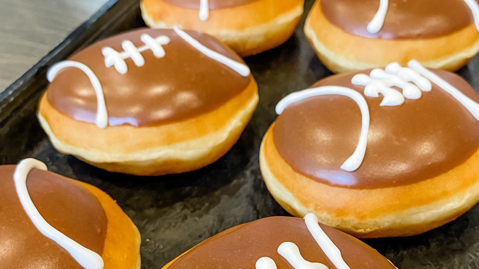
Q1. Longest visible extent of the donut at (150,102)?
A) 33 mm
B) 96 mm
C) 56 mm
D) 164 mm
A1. B) 96 mm

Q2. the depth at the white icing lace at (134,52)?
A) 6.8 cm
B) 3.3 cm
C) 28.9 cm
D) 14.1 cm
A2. C) 28.9 cm

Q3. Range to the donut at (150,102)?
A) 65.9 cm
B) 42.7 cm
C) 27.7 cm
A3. C) 27.7 cm

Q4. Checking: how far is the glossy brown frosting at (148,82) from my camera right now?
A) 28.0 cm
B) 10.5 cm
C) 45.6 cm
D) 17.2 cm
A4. A) 28.0 cm

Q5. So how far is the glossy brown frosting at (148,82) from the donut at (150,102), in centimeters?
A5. 0.9 cm

